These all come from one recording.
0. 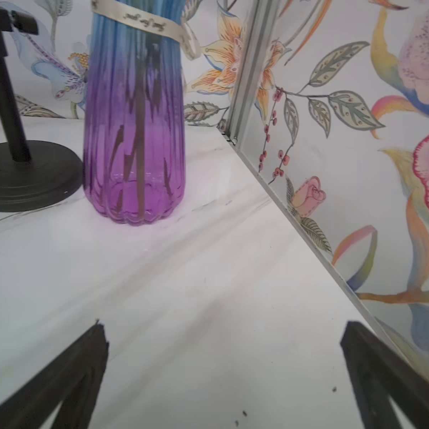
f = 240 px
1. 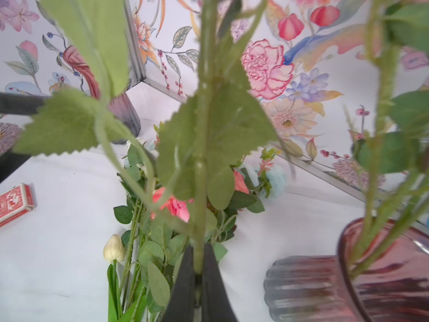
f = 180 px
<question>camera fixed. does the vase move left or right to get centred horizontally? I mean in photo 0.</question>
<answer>right</answer>
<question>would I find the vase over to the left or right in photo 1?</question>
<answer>right</answer>
